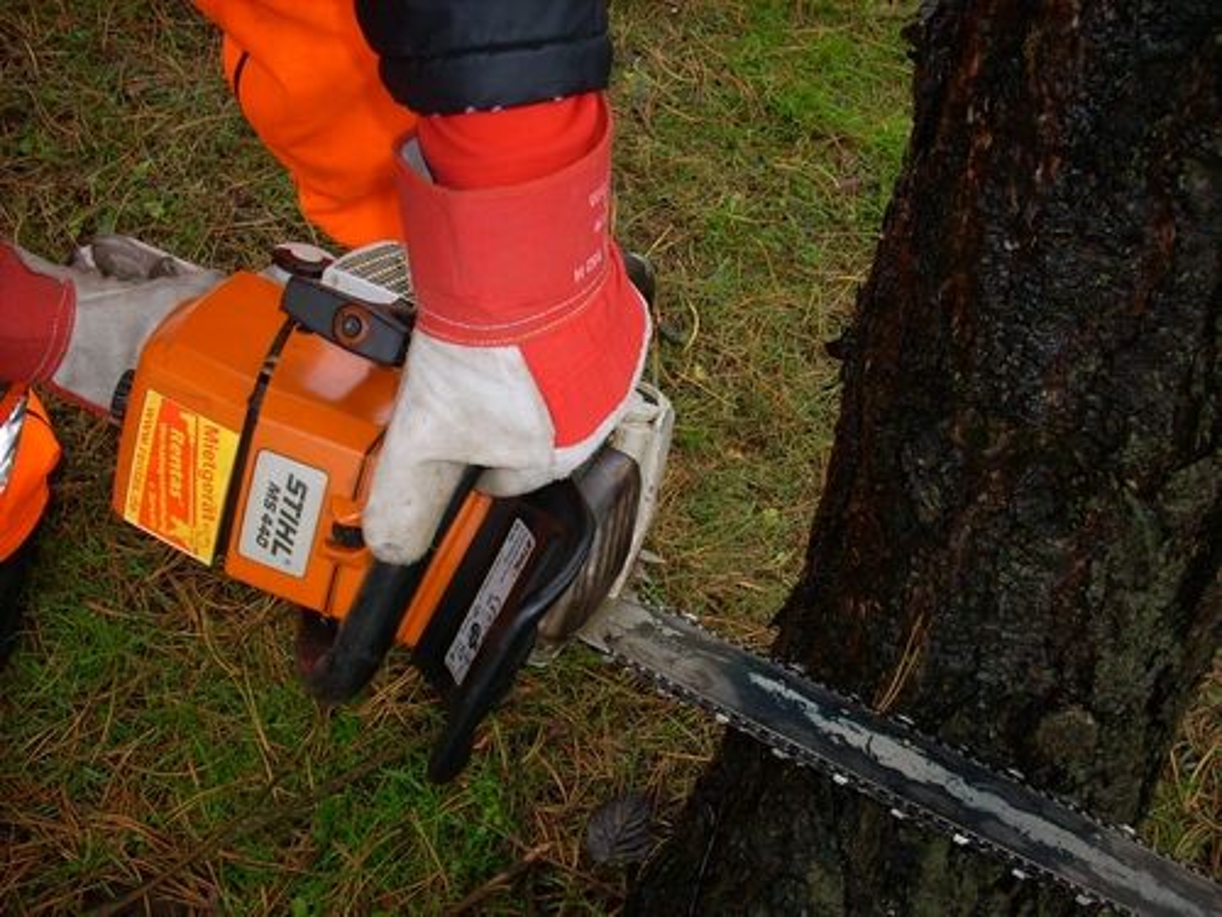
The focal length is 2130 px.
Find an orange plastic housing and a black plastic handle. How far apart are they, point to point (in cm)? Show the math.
Orange plastic housing: at (257, 446), depth ≈ 116.0 cm
Black plastic handle: at (507, 627), depth ≈ 105.9 cm
Offset in the image plane ≈ 16.7 cm
Depth offset = 116.0 − 105.9 = 10.1 cm
Distance = √(offset in the image plane² + depth offset²) = √(16.7² + 10.1²) = 19.5 cm
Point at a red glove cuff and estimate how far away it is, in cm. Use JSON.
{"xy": [509, 248], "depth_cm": 101.6}
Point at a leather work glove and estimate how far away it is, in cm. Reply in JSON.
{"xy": [504, 336], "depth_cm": 103.6}
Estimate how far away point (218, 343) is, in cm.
119.9
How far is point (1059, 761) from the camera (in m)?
1.059
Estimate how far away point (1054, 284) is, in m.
0.908
